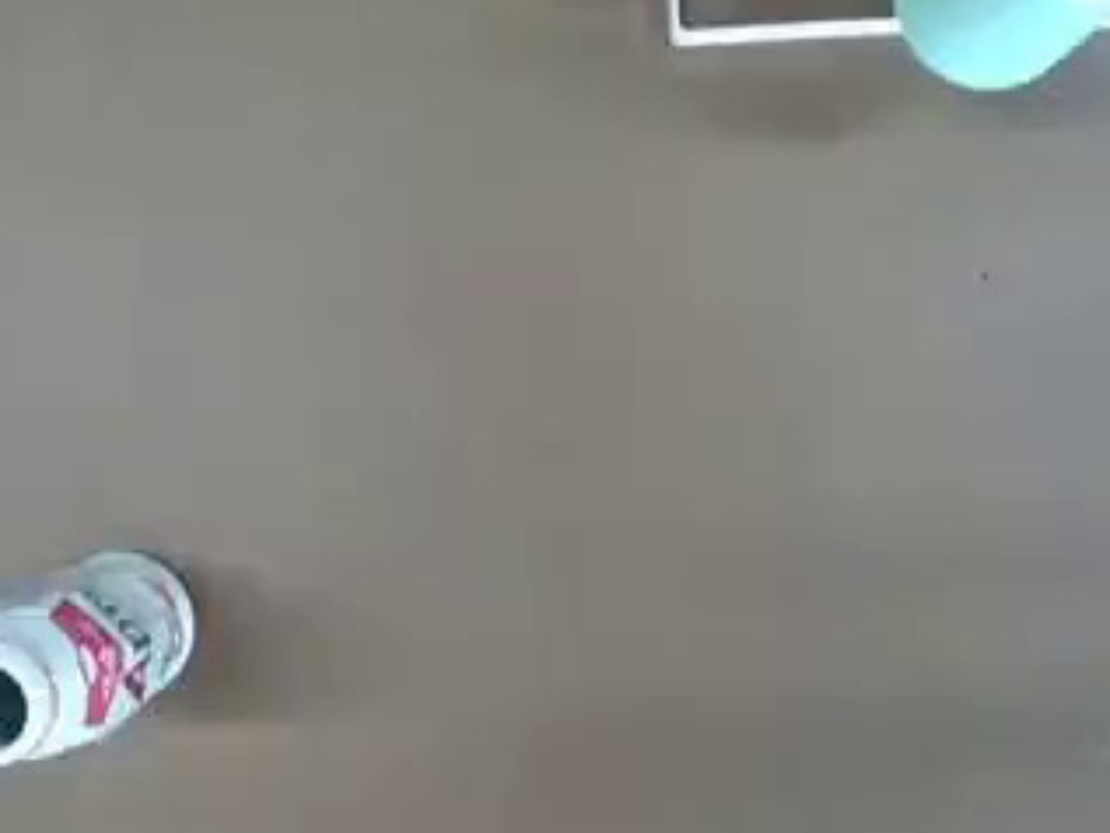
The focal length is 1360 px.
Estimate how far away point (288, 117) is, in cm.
60.0
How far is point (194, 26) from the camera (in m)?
0.60
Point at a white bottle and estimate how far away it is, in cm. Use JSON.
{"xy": [68, 659], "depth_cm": 45.8}
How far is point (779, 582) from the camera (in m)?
0.61
